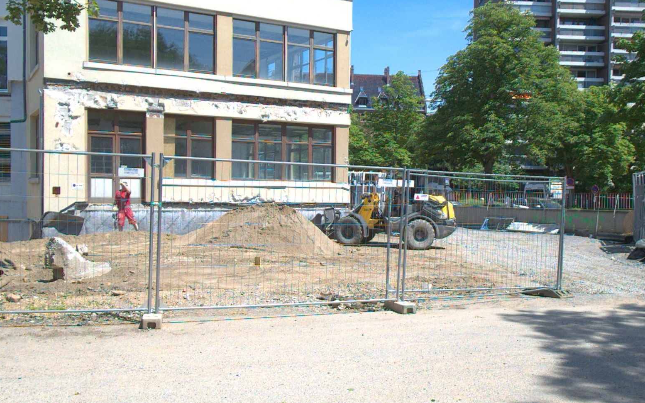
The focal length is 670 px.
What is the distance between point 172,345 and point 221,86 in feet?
73.0

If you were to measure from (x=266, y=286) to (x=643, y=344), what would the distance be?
6.38 meters

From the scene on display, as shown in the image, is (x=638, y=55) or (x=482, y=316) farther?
(x=638, y=55)

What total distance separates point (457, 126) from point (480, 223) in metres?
6.05

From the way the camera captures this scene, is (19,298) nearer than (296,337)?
No

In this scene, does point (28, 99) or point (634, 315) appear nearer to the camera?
point (634, 315)

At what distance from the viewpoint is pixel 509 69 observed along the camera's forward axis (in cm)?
4266

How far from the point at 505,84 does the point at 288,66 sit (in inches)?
518

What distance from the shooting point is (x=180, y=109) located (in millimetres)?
27787

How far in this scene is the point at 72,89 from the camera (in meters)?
25.8

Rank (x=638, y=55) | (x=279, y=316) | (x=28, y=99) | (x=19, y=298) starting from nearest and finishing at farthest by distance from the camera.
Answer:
(x=279, y=316), (x=19, y=298), (x=28, y=99), (x=638, y=55)

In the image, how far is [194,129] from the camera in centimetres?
3207

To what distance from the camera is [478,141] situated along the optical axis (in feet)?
139

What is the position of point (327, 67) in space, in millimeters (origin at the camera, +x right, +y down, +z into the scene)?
(254, -6292, 33169)

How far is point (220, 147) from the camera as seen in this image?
28.7 metres

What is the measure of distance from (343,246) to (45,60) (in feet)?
44.2

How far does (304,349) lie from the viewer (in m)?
7.17

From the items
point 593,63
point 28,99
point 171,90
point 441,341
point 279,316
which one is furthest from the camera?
point 593,63

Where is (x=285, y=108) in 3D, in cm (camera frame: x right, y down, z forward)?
(-165, -397, 3019)

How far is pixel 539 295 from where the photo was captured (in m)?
11.6

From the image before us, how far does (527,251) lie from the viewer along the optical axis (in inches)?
820

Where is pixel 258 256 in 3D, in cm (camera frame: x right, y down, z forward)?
(-165, 135, 1737)

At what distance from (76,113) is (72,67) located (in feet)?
5.35
